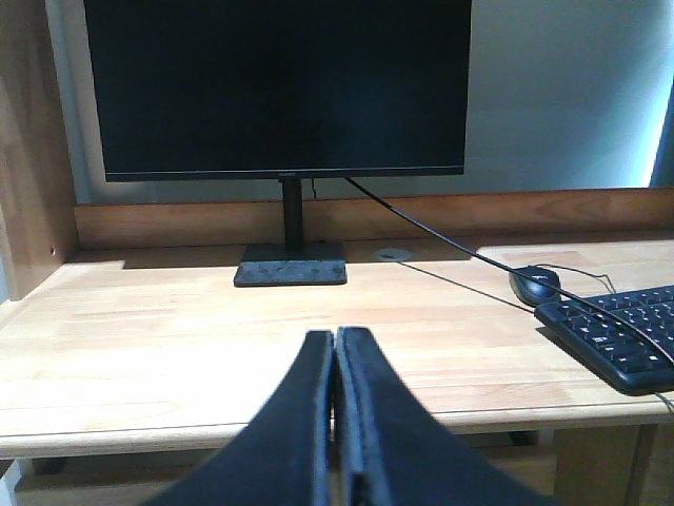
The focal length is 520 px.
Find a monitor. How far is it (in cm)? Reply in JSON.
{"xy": [279, 85], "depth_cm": 78.3}
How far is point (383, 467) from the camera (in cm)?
6.5
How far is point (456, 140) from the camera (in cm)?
82.6
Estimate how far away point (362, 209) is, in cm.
98.5
